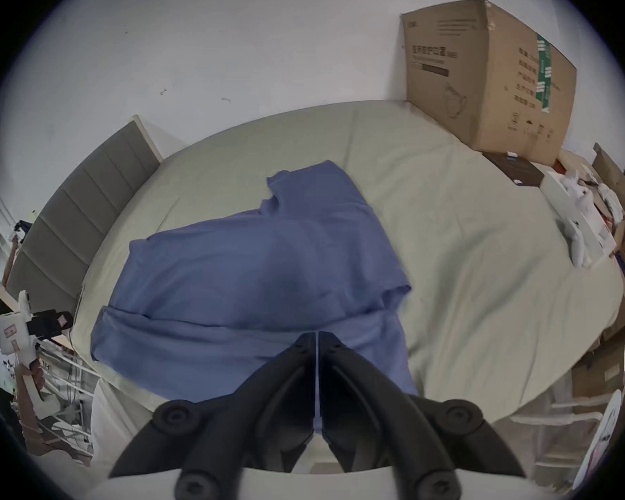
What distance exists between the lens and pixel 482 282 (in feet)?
0.712

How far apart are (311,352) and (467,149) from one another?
665 millimetres

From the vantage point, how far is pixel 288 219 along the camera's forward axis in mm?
343

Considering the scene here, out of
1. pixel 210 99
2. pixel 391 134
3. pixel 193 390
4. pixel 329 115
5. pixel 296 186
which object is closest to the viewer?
pixel 193 390

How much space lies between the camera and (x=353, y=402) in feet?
0.197

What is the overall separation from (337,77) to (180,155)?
0.897m

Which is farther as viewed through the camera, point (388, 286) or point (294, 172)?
point (294, 172)

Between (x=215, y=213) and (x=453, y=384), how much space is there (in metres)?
0.524

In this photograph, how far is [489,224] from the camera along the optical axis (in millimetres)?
269

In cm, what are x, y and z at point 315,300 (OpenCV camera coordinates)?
(0.3, 6.3, 24.5)

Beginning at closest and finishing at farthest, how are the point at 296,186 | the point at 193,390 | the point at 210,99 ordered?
the point at 193,390, the point at 296,186, the point at 210,99

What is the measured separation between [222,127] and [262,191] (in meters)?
0.828

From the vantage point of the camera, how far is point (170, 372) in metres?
0.202

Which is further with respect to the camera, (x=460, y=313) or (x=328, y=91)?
(x=328, y=91)

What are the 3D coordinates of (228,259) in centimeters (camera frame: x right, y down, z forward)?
(-14.3, 1.6, 31.9)

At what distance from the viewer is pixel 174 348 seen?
22.2cm

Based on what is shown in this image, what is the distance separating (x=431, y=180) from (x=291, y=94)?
2.782ft

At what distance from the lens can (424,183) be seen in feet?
1.160

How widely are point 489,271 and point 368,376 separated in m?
0.292

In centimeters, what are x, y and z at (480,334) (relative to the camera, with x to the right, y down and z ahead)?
(21.2, 10.7, 17.9)

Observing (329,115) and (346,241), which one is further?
(329,115)

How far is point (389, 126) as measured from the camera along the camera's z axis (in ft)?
1.813

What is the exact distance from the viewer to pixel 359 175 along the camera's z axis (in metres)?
0.401
